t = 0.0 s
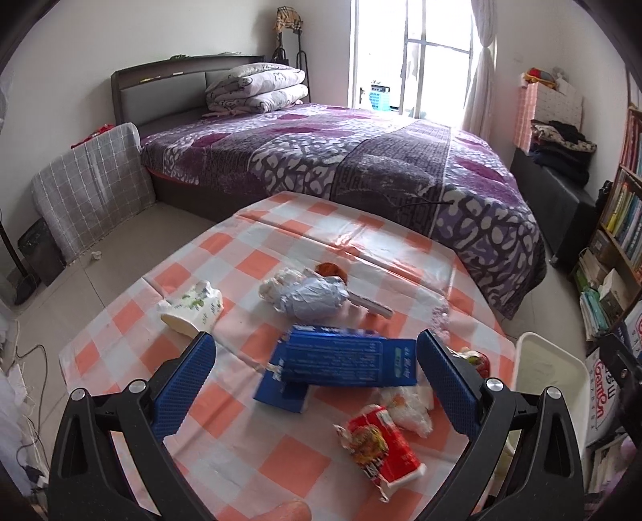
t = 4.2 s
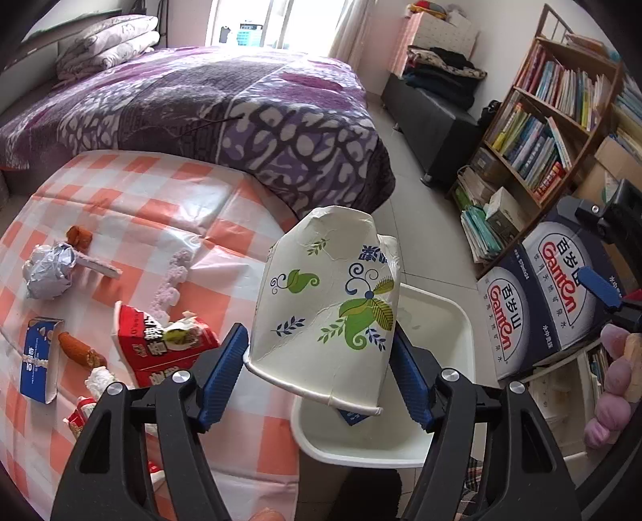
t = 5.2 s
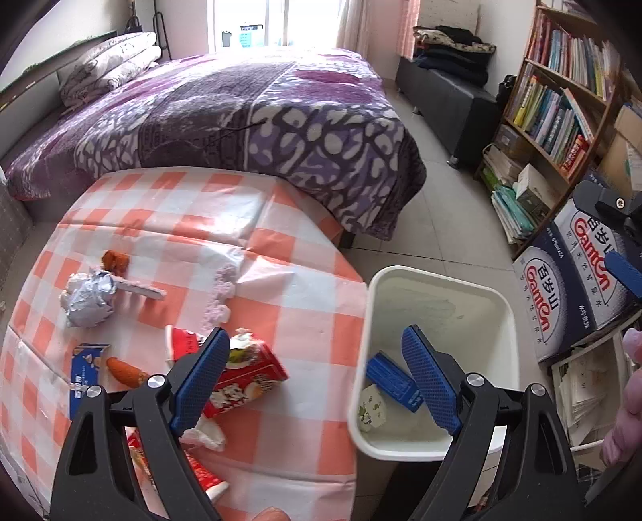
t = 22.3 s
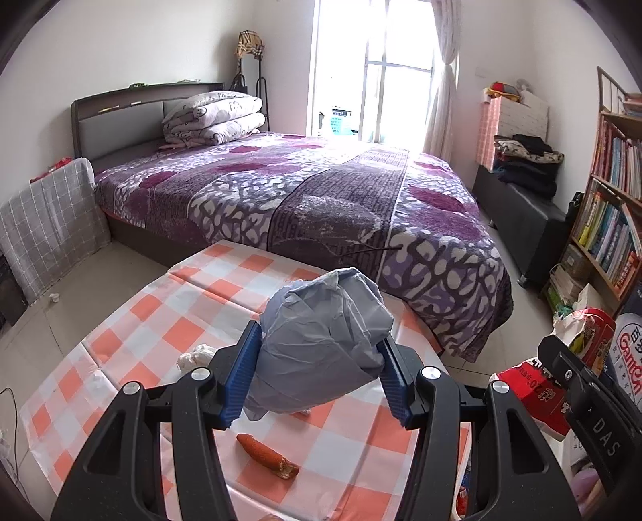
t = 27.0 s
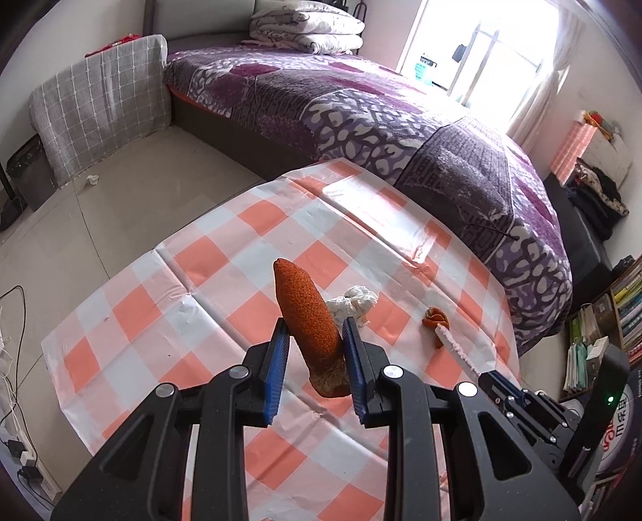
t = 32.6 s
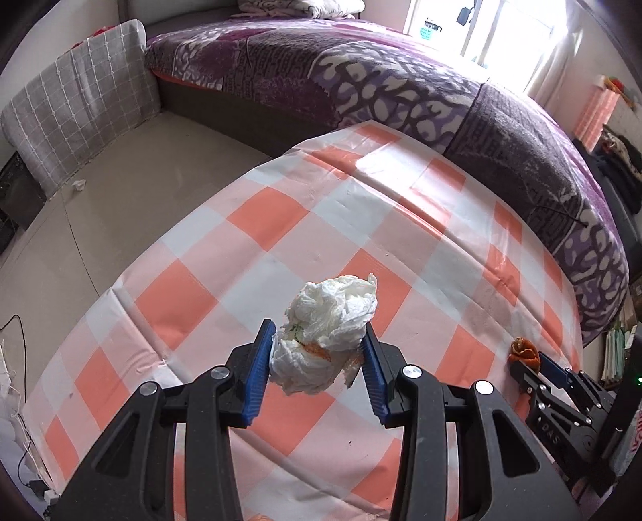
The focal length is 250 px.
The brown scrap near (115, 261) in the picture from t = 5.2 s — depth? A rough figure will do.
248 mm
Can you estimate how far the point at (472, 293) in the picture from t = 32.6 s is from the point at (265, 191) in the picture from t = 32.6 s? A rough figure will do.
225 mm
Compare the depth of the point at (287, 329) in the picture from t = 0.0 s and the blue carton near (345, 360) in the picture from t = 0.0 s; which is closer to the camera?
The blue carton near (345, 360) in the picture from t = 0.0 s
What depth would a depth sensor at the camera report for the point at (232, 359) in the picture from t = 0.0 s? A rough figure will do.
286 mm
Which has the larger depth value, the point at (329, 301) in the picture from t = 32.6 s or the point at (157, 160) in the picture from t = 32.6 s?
The point at (157, 160) in the picture from t = 32.6 s
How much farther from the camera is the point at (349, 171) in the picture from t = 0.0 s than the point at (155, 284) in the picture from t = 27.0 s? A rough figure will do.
309 mm
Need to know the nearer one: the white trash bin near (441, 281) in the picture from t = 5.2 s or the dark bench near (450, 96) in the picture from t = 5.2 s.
The white trash bin
